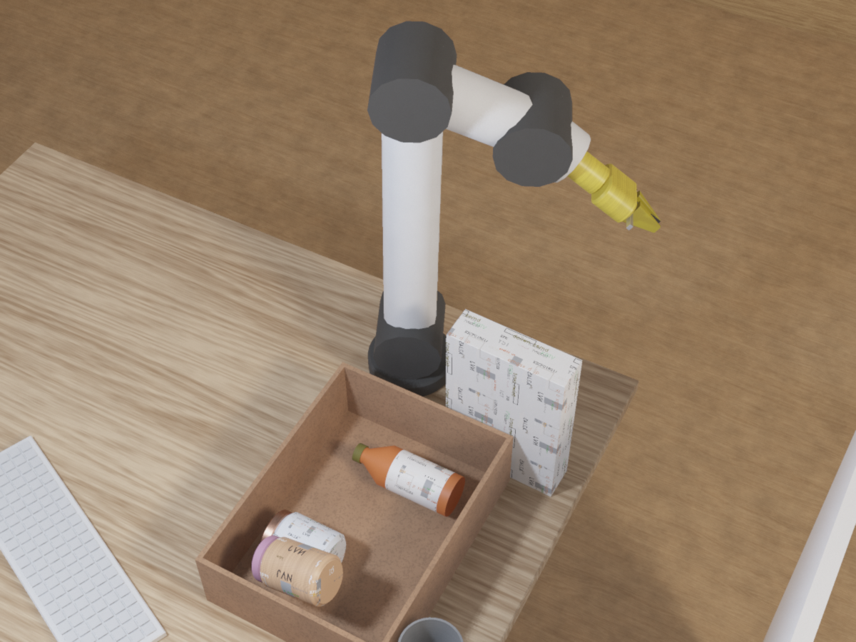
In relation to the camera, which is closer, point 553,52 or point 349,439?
point 349,439

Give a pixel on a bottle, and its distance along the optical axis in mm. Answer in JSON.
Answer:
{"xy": [412, 477], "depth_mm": 1923}

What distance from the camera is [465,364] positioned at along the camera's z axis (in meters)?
1.847

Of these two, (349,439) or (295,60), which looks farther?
(295,60)

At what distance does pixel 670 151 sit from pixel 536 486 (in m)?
2.130

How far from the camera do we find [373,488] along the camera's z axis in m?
1.984

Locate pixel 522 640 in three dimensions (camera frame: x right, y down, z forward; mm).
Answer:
(212, 717, 2844)

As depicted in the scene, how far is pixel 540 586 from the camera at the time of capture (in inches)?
115.38

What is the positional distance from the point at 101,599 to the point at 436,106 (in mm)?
868

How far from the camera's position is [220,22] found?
4303mm

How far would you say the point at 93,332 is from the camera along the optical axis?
2.195 meters

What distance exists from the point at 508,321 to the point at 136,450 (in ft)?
5.184

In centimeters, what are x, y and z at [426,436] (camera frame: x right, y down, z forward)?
(-0.3, 18.5, 201.6)

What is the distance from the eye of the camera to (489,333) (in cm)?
182.0

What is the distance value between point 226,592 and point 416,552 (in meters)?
0.293

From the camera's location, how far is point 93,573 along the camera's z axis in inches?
73.84

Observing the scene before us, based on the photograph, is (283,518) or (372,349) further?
(372,349)

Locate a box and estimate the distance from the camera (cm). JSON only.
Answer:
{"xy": [515, 394], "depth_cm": 183.2}

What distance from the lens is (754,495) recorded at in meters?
3.084
